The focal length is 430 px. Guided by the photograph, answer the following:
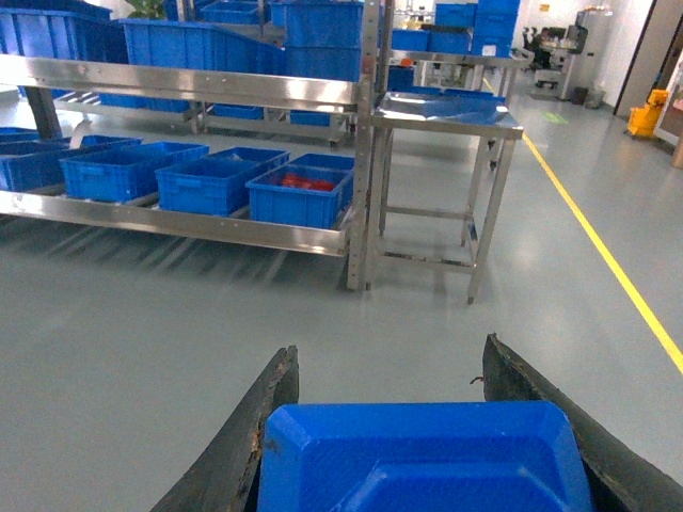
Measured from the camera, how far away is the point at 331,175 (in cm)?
203.0

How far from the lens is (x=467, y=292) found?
194.3cm

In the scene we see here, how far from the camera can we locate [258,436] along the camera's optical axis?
6.8 centimetres

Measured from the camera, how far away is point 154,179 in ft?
6.475

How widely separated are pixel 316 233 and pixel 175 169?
27.97 inches

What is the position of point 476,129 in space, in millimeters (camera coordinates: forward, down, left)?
(1558, -499, -445)

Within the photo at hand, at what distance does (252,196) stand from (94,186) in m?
0.735

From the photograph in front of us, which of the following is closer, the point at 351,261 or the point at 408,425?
the point at 408,425

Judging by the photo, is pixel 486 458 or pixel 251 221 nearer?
pixel 486 458

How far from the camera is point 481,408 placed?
7.2 cm

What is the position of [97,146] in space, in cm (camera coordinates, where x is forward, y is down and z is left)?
(215.3, -60.8, 128.2)

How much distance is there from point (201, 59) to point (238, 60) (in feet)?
0.734

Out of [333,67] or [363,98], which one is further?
[333,67]

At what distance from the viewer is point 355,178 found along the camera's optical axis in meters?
1.689

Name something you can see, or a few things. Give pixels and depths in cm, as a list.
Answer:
- steel bottom shelf (170, 219): 176.1 cm

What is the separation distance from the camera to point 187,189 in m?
1.752

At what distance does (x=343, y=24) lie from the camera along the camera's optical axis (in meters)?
1.745

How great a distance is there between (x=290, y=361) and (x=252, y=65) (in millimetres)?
1988
